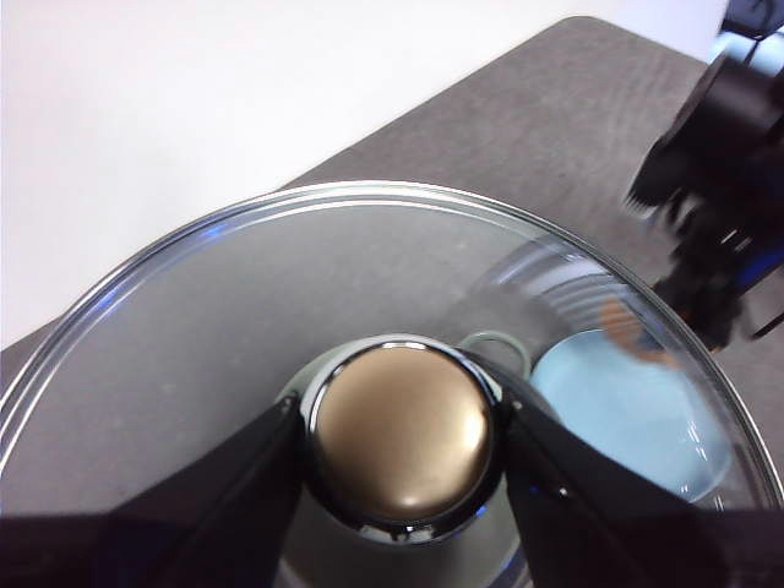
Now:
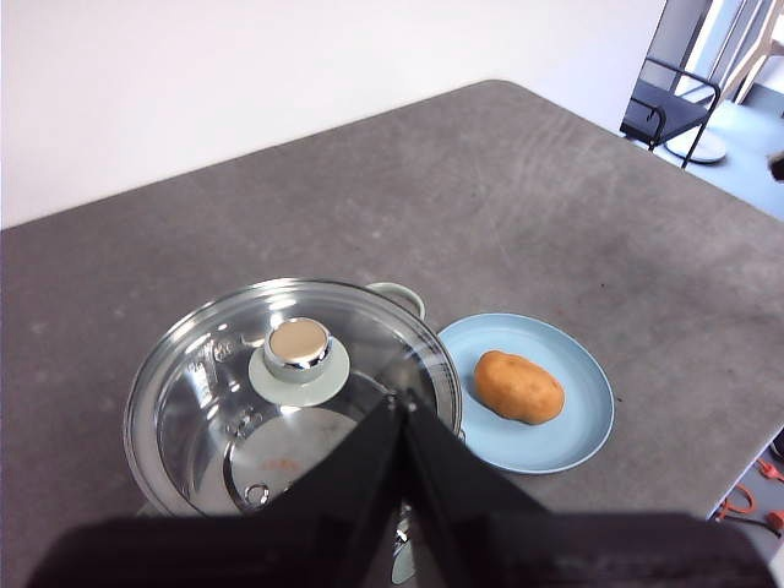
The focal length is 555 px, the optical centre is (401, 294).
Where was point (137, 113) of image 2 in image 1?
[218, 151]
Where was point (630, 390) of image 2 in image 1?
[754, 398]
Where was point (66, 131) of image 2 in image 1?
[158, 184]
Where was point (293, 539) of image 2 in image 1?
on the gripper
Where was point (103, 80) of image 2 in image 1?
[182, 129]
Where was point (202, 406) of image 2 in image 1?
hidden
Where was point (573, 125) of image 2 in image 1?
[669, 64]
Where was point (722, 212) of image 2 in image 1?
out of view
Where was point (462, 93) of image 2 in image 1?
[538, 43]
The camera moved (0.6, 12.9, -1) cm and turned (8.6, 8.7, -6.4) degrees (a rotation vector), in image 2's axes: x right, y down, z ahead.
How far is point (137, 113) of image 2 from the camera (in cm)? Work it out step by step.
In image 1: (218, 151)
Lens distortion: small
Corrected for the turn = (218, 151) rotated by (-8.6, -8.7, 6.4) degrees = (140, 206)
Parallax in y = 206 - 113 = 93 px
Pixels from centre = 206 - 294 = -88 px
Depth = (focal length * move down - pixels from centre * move ahead) / parallax = (555 * 12.9 - (-88) * (-1)) / 93 = (7159.5 - 88) / 93 = 7071.5 / 93 = 76.0 cm
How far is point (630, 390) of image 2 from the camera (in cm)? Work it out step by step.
In image 1: (754, 398)
Lens distortion: small
Corrected for the turn = (754, 398) rotated by (-8.6, -8.7, 6.4) degrees = (640, 509)
Parallax in y = 509 - 390 = 119 px
Pixels from centre = 509 - 294 = 215 px
Depth = (focal length * move down - pixels from centre * move ahead) / parallax = (555 * 12.9 - 215 * (-1)) / 119 = (7159.5 - (-215)) / 119 = 7374.5 / 119 = 62.0 cm
